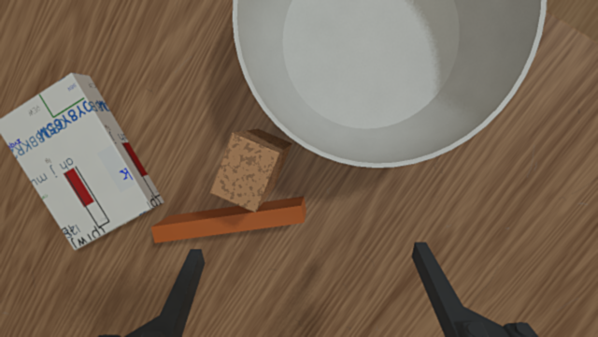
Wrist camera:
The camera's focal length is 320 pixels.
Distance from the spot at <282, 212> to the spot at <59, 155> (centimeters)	15.6
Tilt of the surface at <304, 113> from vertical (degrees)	27
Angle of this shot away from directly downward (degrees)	10
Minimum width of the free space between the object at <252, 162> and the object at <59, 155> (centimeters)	6.2
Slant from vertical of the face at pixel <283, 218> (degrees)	90
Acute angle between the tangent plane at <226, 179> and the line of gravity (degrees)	90
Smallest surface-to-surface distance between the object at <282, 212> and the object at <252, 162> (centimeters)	0.9
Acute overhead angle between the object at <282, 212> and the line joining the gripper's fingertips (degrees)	8
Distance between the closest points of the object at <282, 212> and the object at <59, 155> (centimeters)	1.0
